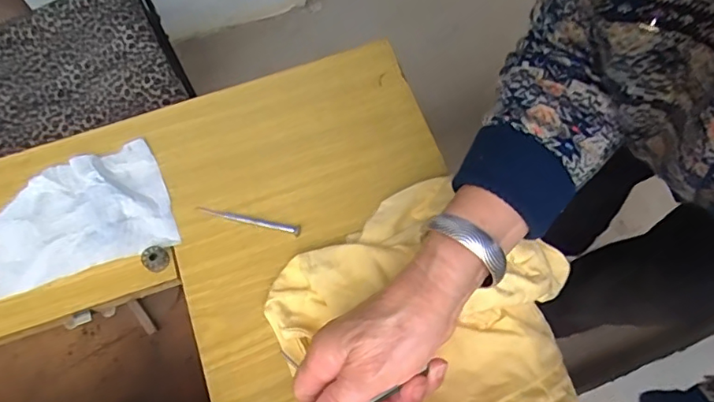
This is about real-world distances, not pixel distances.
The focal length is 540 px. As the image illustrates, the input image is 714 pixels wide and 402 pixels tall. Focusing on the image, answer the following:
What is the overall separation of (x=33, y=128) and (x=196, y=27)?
0.578m

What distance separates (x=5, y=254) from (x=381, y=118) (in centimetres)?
35.6

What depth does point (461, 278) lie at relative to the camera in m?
0.334

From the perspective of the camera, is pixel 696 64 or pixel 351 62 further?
pixel 351 62

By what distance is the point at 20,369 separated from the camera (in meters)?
0.615

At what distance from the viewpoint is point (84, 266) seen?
462 mm

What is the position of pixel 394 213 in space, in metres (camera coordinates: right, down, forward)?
(0.032, 0.010, 0.466)

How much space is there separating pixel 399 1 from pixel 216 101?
1.202 m

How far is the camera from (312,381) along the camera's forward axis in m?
0.346

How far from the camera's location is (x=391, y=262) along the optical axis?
42.5 cm

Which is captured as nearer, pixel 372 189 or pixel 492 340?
pixel 492 340

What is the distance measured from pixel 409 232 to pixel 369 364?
15.4 centimetres

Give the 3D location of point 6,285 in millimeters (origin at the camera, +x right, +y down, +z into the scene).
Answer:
(-299, 72, 464)

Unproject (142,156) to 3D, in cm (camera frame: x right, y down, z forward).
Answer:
(-20.0, -4.2, 50.7)

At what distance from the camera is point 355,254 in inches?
17.18

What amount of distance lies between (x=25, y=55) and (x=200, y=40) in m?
0.497

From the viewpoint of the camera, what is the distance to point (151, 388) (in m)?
0.624

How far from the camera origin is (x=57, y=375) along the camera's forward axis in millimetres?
617

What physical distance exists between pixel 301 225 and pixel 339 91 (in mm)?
146

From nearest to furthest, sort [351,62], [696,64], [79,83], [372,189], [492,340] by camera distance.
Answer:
[696,64]
[492,340]
[372,189]
[351,62]
[79,83]

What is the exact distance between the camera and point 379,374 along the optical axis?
1.033ft

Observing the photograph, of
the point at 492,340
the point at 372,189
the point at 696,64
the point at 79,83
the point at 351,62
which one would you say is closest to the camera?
the point at 696,64

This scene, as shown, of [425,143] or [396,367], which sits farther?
[425,143]
